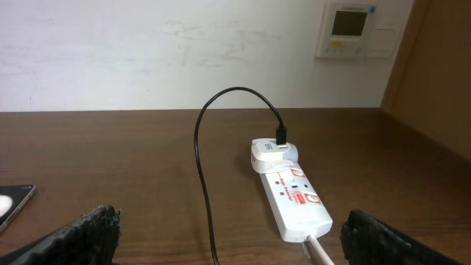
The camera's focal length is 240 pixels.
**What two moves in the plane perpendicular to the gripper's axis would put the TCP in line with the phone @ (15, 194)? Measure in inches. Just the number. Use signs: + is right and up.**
[-11.8, -5.6]

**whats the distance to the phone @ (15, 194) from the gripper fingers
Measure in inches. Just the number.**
14.9

